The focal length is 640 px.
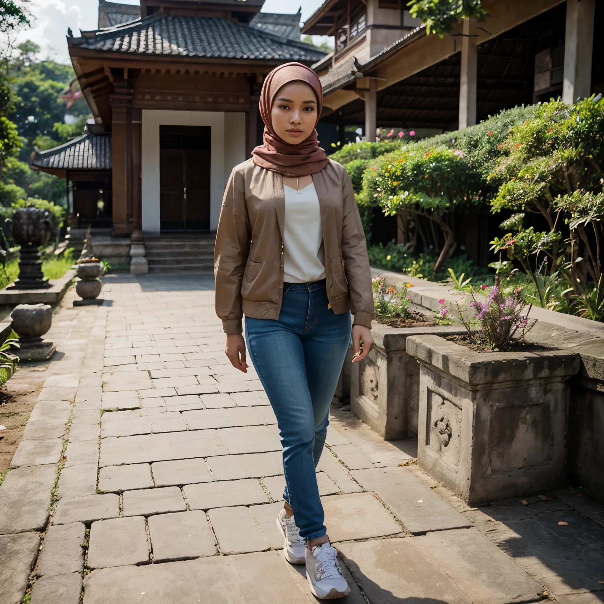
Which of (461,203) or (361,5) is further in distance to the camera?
(361,5)

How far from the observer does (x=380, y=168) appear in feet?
30.9

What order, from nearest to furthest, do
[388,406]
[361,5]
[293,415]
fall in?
[293,415] → [388,406] → [361,5]

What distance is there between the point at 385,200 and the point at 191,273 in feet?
21.0

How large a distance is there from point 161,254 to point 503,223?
1011 cm

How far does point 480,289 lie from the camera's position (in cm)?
650

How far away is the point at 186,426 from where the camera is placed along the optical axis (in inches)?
172

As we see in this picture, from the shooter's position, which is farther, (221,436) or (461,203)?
(461,203)

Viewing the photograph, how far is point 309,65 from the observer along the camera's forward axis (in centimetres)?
1617

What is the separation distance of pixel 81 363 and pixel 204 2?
46.9 ft

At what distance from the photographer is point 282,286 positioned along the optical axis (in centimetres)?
249

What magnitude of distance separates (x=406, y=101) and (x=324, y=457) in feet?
47.7

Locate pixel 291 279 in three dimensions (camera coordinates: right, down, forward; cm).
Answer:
(-4, -9, 252)

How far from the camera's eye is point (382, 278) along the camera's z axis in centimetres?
528

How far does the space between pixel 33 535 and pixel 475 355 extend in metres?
2.21

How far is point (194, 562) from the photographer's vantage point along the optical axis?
2.65 metres

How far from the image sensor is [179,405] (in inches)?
191

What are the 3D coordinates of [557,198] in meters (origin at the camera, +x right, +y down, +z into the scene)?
(2.24, -0.90, 5.64)

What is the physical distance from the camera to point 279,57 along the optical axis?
14.4 meters

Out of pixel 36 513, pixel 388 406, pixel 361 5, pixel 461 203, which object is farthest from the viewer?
pixel 361 5

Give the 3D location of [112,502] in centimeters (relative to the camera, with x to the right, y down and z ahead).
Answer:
(-95, 100, 321)

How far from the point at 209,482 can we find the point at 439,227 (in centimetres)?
820

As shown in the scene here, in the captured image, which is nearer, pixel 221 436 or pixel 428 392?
pixel 428 392
